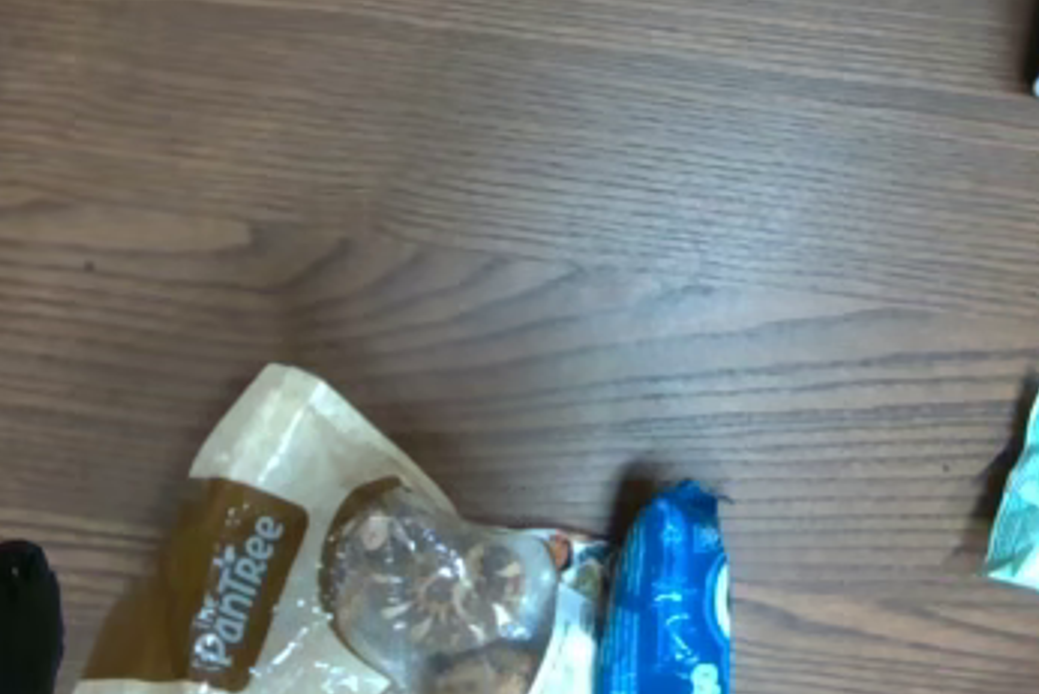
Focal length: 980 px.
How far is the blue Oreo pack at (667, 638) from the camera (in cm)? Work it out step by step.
Real size ≈ 4.5 cm
Edge pixels: (605, 638), (728, 638)
Size in pixels = 728 − 605 = 123 px
Distance from the camera = focal length × real size / size in pixels = 980 × 4.5 / 123 = 35.9 cm
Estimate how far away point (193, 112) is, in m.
0.395
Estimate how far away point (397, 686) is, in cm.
35.1
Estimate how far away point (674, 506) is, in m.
0.355
